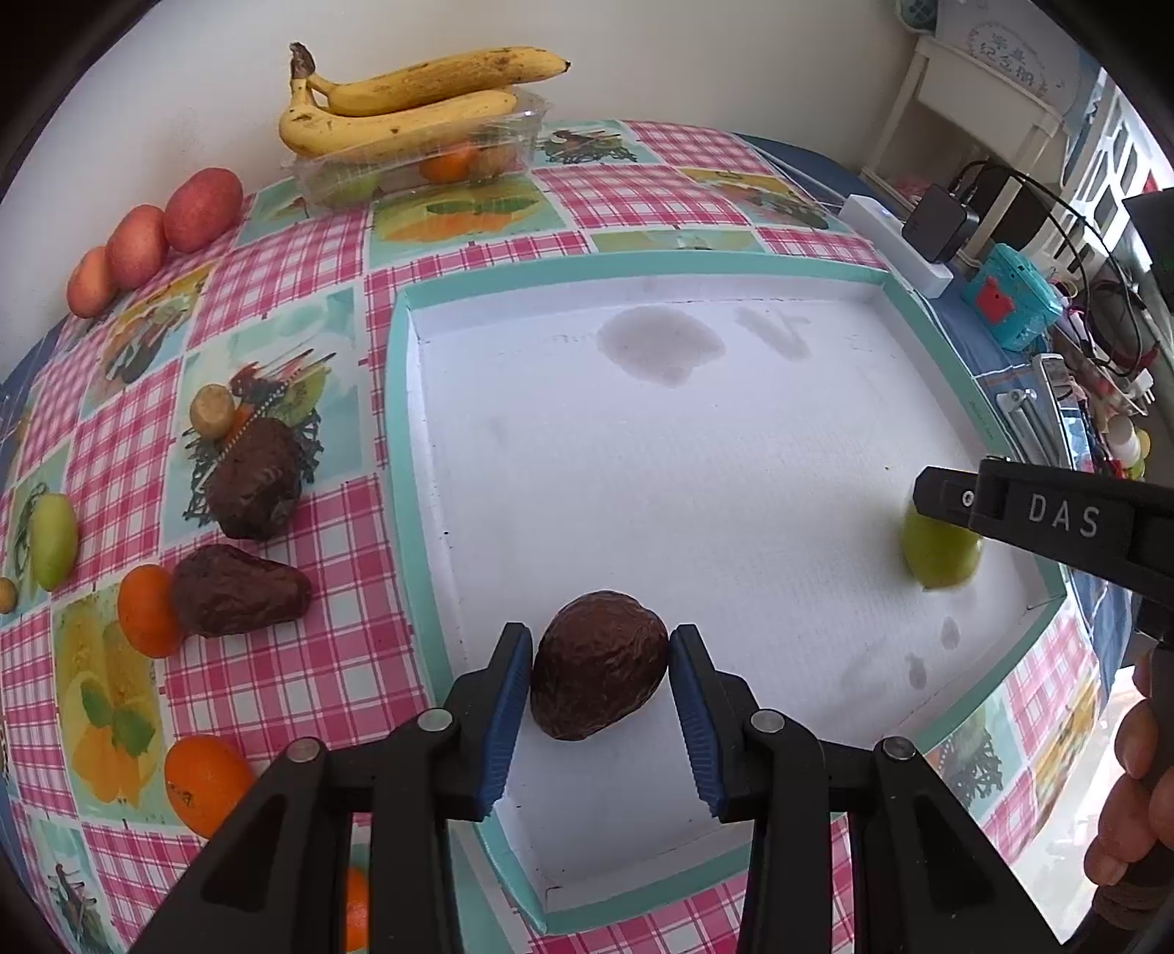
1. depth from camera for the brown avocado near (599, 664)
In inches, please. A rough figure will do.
4 in.
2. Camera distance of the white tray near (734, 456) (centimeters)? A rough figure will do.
17 cm.
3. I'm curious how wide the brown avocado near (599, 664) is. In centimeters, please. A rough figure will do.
3 cm.
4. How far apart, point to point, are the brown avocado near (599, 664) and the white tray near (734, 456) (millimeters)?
105 mm.
